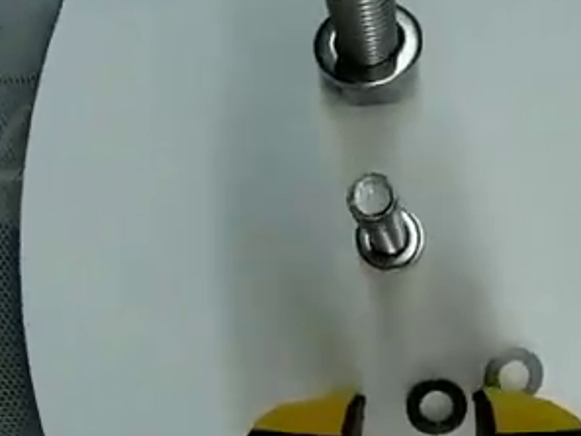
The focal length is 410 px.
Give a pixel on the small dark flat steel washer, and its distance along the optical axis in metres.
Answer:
[435,405], 0.122 metres

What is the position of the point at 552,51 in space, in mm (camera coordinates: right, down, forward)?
(102, -69, 131)

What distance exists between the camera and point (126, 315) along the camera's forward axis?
0.529ft

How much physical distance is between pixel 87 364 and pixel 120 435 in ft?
0.111

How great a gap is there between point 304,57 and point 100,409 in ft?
0.579

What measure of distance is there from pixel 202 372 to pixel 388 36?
0.442 feet

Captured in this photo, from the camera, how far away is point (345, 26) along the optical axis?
112 millimetres

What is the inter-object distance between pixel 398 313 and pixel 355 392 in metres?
0.031

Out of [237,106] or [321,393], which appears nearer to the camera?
[321,393]

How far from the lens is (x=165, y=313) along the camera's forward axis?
0.156 m

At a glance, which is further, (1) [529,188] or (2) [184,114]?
(2) [184,114]

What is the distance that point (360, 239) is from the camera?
137 millimetres

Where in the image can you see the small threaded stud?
[380,219]

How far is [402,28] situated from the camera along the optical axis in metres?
0.129

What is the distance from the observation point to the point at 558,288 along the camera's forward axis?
0.383 ft

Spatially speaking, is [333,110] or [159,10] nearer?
[333,110]

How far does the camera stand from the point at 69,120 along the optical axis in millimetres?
193

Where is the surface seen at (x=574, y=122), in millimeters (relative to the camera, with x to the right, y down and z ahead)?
(104, -37, 124)

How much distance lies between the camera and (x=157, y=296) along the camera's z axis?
15.8 cm
